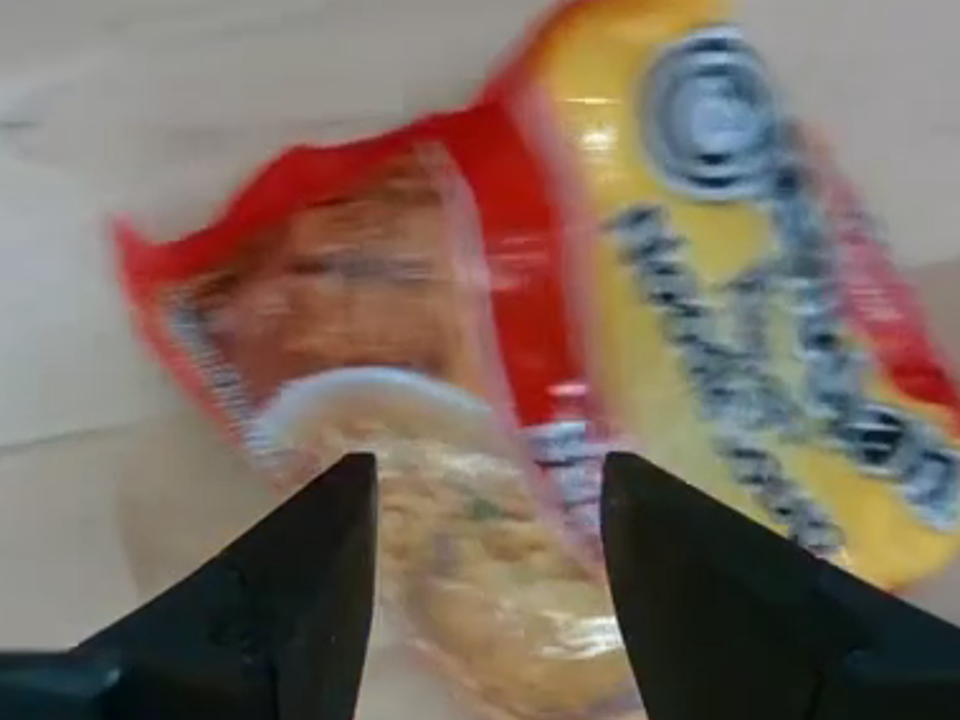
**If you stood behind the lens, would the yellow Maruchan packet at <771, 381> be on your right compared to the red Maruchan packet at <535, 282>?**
Yes.

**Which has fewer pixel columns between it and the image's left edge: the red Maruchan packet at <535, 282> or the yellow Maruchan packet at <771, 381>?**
The red Maruchan packet.

